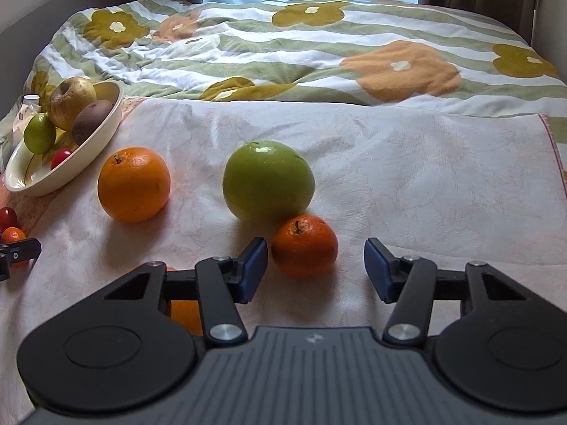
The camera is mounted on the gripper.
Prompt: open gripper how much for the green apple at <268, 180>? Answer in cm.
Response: Looks like 5.4 cm.

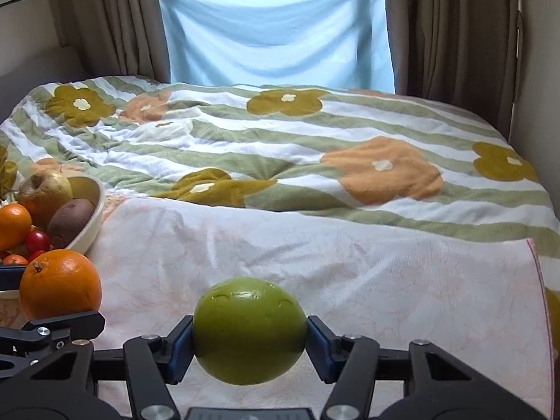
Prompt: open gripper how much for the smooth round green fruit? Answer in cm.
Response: Looks like 4.6 cm.

